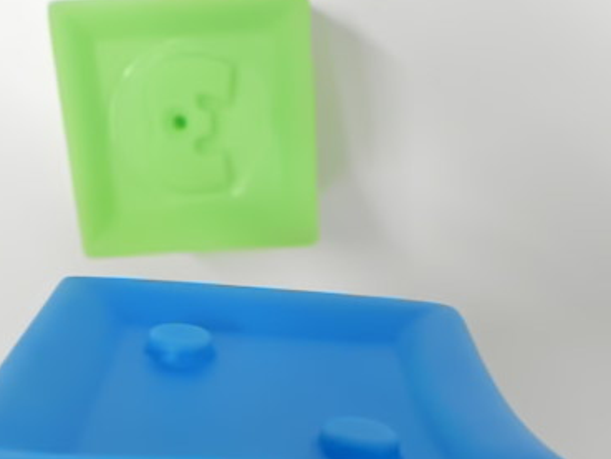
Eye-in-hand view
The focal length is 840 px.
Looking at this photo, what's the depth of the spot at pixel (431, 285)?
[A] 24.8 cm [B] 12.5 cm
[A]
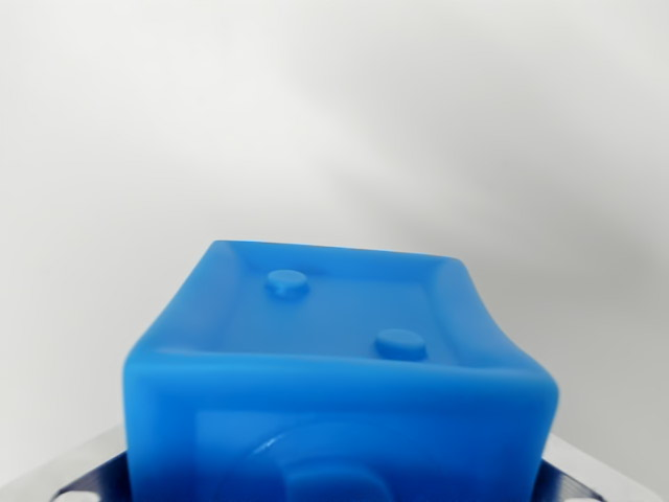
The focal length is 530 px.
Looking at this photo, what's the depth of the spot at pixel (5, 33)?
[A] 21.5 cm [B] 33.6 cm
[A]
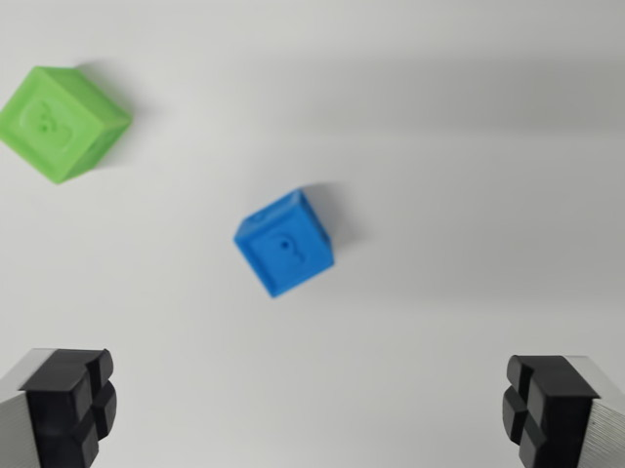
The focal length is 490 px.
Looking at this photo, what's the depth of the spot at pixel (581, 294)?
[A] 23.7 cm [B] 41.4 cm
[B]
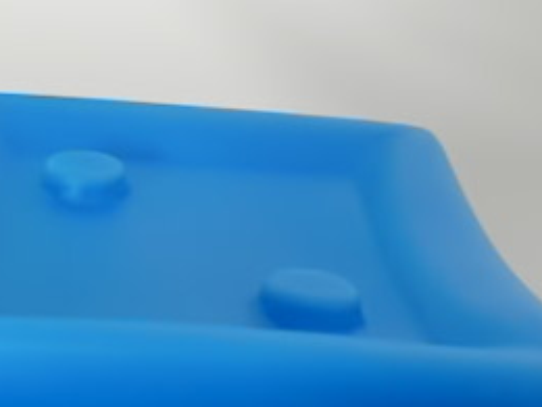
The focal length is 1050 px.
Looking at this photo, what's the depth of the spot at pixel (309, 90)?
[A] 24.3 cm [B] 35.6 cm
[A]
